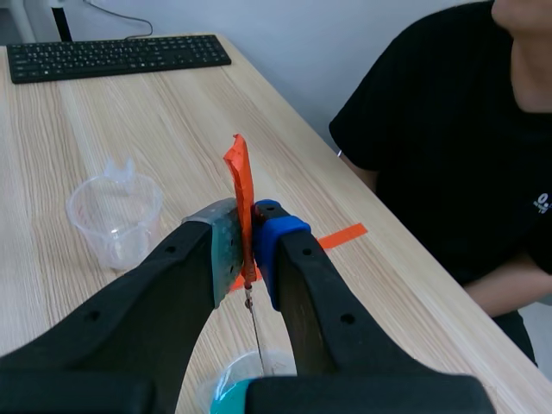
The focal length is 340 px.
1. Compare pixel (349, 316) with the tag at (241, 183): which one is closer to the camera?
It's pixel (349, 316).
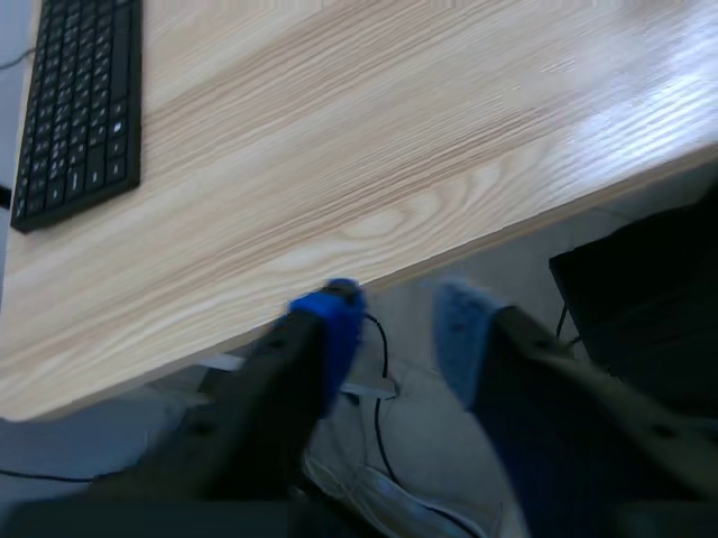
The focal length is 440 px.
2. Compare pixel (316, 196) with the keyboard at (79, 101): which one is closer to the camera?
It's pixel (316, 196).
